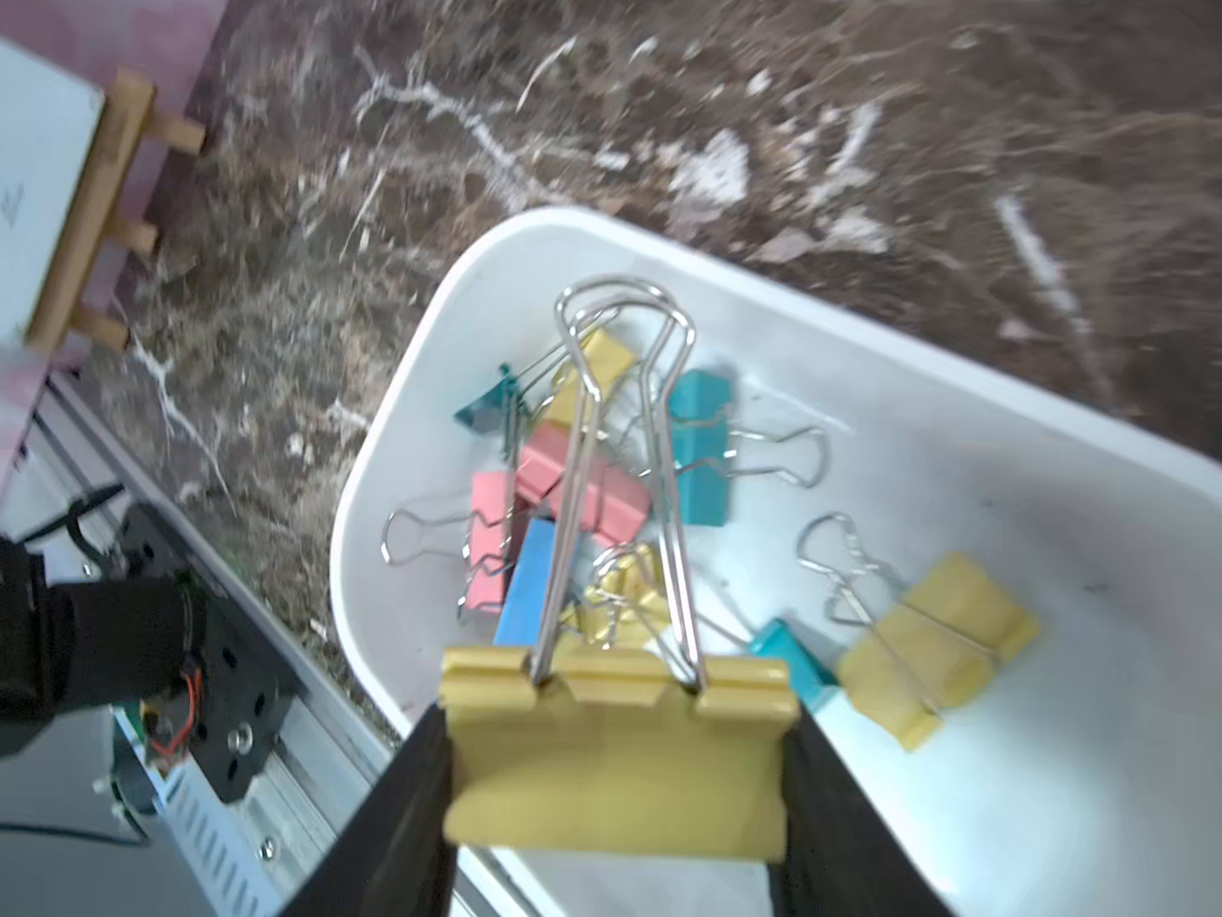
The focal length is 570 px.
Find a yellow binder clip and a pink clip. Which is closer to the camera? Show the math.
Yellow binder clip: pixel (925, 657), depth ≈ 15.9 cm
Pink clip: pixel (615, 498), depth ≈ 20.6 cm
Compare the depths: 15.9 < 20.6
Closer: yellow binder clip
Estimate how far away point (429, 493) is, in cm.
23.0
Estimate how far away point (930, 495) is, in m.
0.178
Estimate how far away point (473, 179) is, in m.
0.299
